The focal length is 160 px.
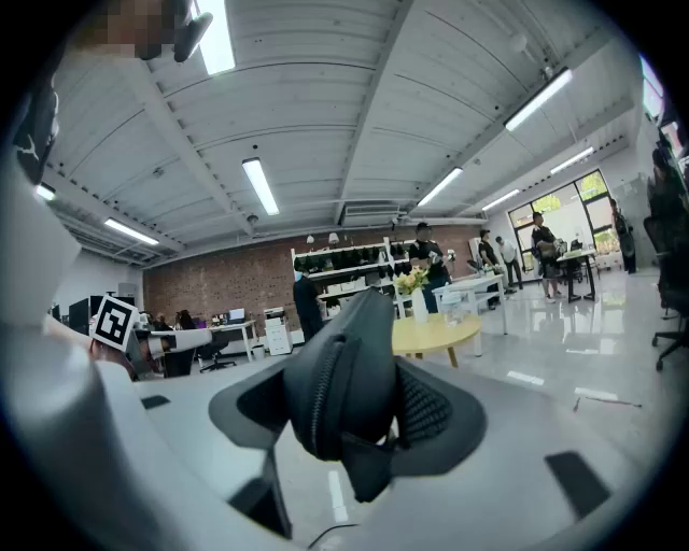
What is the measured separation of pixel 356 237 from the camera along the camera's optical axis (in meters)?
4.116

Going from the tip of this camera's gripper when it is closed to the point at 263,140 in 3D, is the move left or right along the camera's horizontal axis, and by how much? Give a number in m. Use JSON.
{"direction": "left", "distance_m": 1.060}

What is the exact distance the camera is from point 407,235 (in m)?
4.461

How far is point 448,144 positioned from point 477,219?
4.313 metres

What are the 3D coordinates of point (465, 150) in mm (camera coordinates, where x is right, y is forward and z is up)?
(2093, 2078, 2270)

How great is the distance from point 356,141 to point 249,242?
10.676 ft

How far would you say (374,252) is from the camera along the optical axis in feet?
11.414

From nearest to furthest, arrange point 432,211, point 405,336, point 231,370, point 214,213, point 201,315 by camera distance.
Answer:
1. point 405,336
2. point 231,370
3. point 214,213
4. point 201,315
5. point 432,211

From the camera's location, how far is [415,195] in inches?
144.05

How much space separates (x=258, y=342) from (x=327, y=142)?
3.891 metres

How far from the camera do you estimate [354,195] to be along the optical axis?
130.52 inches

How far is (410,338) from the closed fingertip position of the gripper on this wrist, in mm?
701

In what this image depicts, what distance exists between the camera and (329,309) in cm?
316.1

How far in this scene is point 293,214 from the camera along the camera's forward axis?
3.584 meters

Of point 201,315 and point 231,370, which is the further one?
point 201,315

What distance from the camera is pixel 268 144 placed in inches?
64.59

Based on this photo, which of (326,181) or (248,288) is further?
(248,288)

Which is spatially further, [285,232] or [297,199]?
[285,232]

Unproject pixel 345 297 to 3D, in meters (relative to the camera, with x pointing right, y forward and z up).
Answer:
(-0.066, 3.434, -0.436)

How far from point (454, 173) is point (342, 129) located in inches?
78.96

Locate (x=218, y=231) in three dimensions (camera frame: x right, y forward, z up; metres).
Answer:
(-3.228, 3.331, 1.124)

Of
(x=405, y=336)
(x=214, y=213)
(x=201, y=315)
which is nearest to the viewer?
(x=405, y=336)

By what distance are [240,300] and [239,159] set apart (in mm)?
2971

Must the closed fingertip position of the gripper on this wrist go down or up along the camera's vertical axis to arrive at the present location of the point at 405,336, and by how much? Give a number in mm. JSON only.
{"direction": "down", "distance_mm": 237}

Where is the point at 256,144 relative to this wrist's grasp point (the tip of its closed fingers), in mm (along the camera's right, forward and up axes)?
(-1165, 1475, 1754)

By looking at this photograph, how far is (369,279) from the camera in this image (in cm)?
340.1

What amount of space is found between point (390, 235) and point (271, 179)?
10.470 feet
